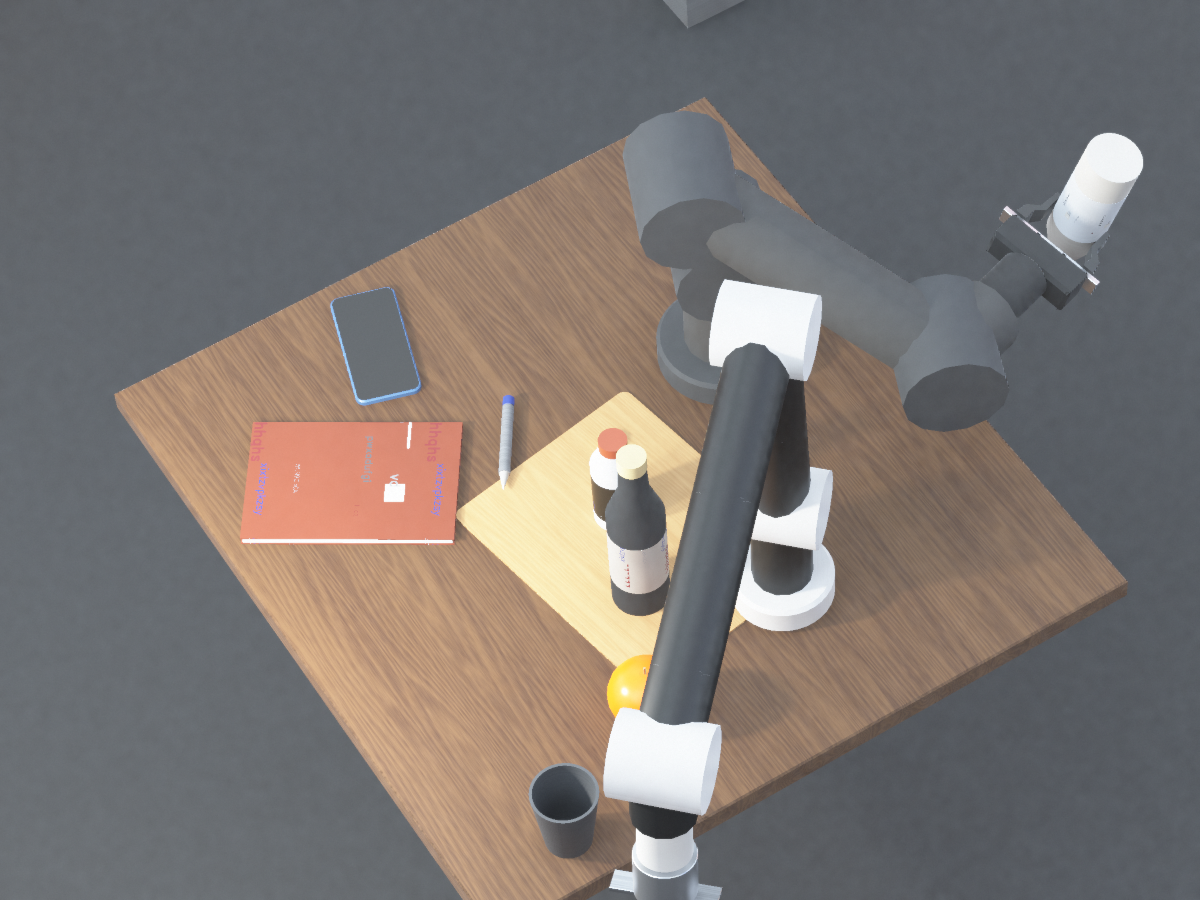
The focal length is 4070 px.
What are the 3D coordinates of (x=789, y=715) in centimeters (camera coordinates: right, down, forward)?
(18.8, 26.4, 404.5)

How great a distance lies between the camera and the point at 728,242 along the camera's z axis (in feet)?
13.339

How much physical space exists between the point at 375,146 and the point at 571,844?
5.701ft

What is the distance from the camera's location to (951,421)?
13.468 ft

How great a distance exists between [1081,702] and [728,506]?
1.338 m

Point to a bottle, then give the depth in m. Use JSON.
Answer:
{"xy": [1094, 193], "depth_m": 4.138}

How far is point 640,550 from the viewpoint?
4030 millimetres

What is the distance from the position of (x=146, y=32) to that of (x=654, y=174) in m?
1.714

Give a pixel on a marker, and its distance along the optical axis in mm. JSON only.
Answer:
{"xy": [506, 438], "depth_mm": 4249}

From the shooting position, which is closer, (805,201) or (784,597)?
(784,597)

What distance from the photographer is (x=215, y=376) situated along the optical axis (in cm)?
433.7

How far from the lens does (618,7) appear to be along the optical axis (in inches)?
219.83

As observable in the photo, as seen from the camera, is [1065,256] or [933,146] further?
[933,146]

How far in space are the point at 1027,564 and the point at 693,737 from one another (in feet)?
2.260

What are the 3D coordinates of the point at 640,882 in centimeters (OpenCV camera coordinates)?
(3.7, 39.1, 368.3)

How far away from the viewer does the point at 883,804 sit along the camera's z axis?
4801 mm

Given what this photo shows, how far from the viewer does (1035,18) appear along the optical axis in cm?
553.4

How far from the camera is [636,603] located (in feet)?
13.464

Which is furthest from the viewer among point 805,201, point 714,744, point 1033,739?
point 805,201
